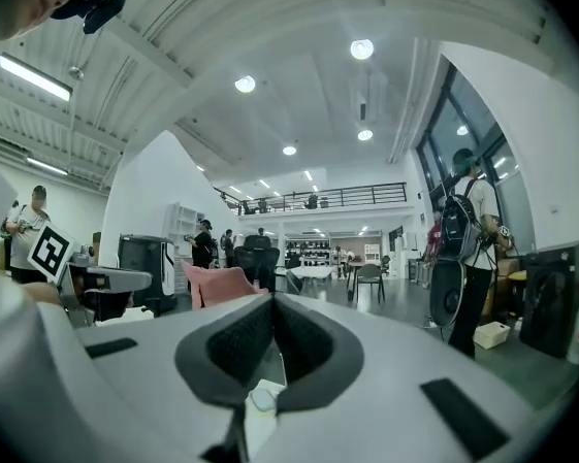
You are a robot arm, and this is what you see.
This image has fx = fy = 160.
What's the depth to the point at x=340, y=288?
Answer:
4157 mm.
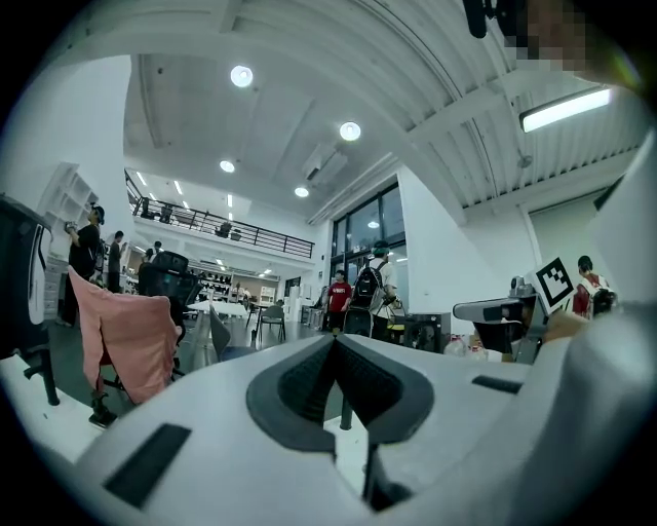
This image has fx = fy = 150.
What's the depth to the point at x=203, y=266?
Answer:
5077 mm.
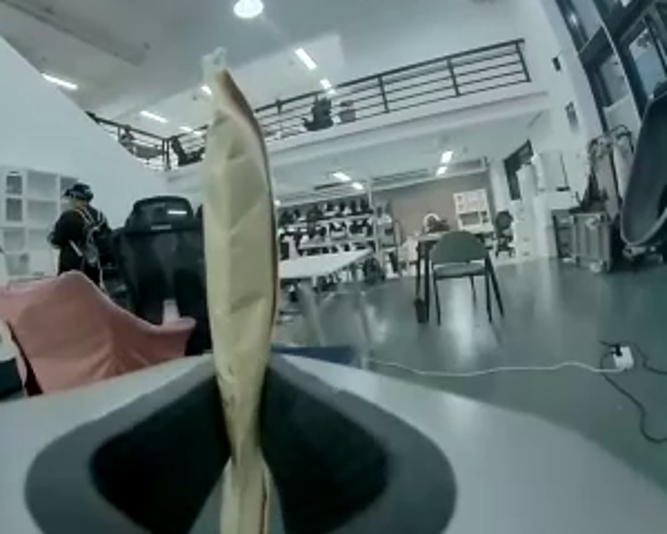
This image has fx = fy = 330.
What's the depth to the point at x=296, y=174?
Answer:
6584 mm.
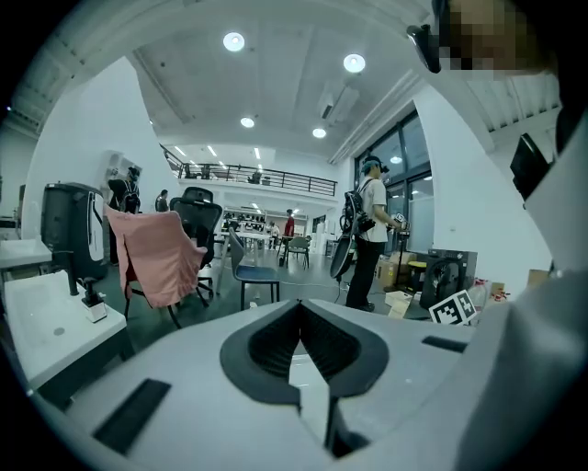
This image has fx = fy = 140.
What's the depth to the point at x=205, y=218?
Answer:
1276 mm.
